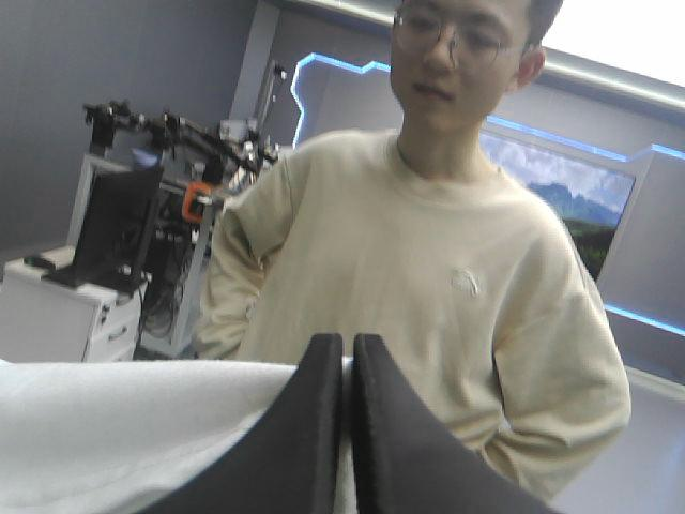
**Question:** Tell me if the point at (568, 69) is nearer to the camera than 900 centimeters.
**Answer:** Yes.

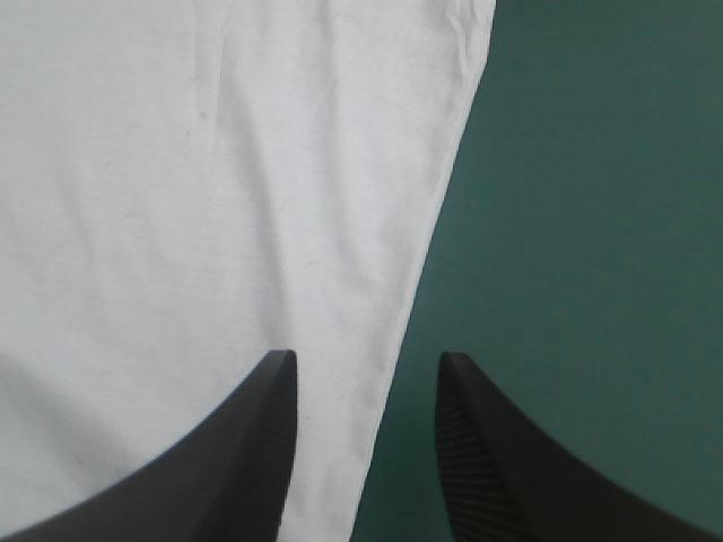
**Question:** Tell me if the point at (34, 229) is nearer to the camera than 60 centimeters.
**Answer:** Yes.

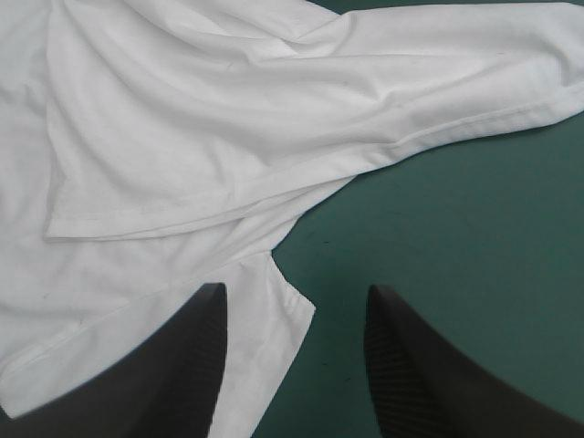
**Question:** Tell me if the point at (563, 398) is nearer to the camera than 17 centimeters.
**Answer:** No.

